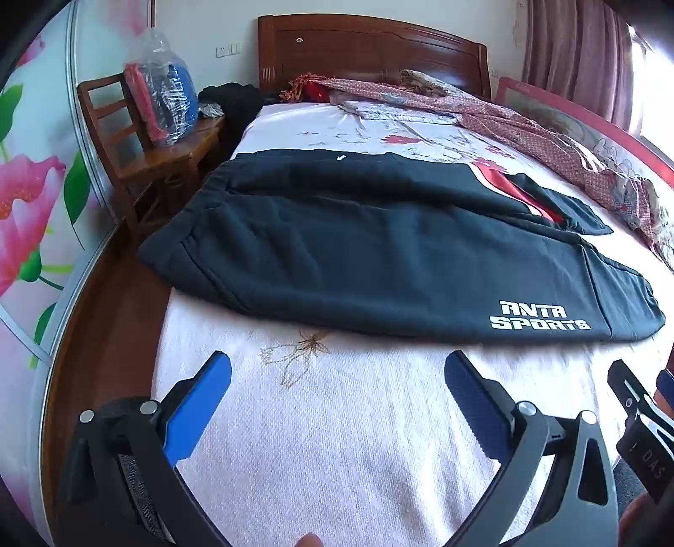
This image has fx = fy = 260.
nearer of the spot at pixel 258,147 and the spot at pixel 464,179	The spot at pixel 464,179.
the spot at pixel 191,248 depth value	0.230 meters.
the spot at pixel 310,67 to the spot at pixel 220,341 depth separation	1.045 meters.
